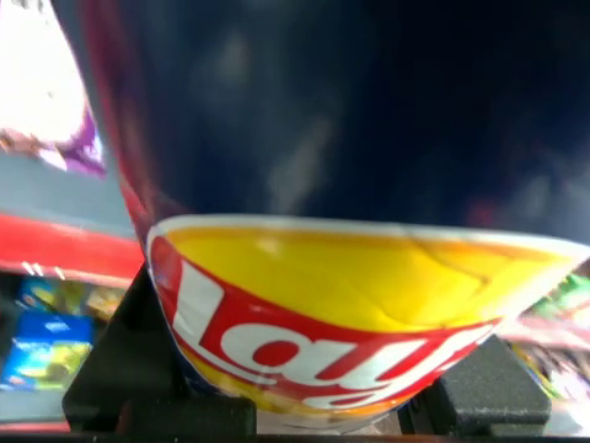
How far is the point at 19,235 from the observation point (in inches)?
11.94

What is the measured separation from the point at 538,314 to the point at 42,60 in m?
0.904

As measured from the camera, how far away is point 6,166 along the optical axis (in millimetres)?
317

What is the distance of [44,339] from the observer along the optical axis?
0.525 meters

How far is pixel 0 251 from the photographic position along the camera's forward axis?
29.8cm

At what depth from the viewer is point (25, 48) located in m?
0.284

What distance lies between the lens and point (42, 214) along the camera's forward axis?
1.021 feet

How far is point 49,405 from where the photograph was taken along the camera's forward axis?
585 mm

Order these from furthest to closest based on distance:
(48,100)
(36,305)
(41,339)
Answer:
(36,305) > (41,339) > (48,100)

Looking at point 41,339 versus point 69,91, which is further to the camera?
point 41,339

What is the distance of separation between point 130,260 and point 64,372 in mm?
334

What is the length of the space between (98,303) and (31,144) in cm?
42.2

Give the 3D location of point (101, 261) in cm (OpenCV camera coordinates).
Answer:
(-18.4, 3.8, 36.3)

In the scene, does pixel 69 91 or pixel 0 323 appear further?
pixel 0 323

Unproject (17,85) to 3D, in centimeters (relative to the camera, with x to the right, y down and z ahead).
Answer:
(-21.6, -10.6, 29.0)

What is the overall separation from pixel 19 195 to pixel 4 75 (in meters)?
0.093

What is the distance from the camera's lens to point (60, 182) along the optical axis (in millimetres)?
345
